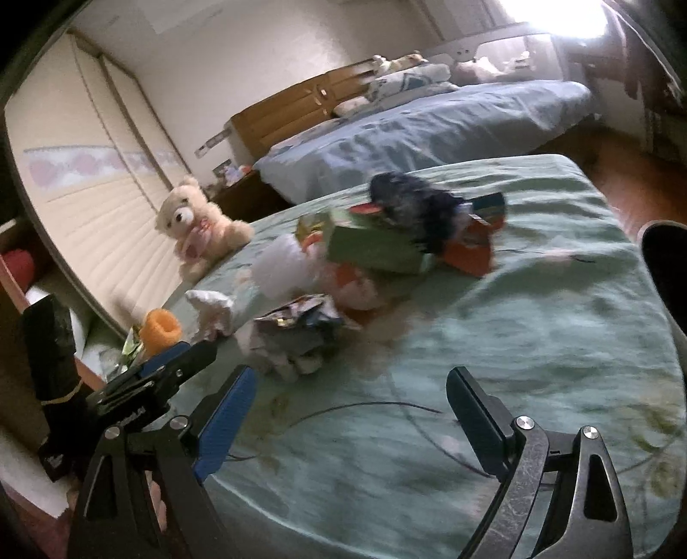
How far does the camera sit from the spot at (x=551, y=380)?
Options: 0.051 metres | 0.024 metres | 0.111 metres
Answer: 0.111 metres
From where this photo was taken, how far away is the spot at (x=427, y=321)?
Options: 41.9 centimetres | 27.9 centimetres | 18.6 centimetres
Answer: 18.6 centimetres
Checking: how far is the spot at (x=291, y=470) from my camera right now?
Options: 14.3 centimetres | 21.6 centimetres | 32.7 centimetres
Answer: 14.3 centimetres
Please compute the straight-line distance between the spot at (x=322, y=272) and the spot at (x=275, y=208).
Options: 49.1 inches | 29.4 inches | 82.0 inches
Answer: 82.0 inches
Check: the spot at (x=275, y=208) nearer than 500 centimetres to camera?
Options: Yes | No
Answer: Yes
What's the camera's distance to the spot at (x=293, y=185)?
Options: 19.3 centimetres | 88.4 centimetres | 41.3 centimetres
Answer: 88.4 centimetres
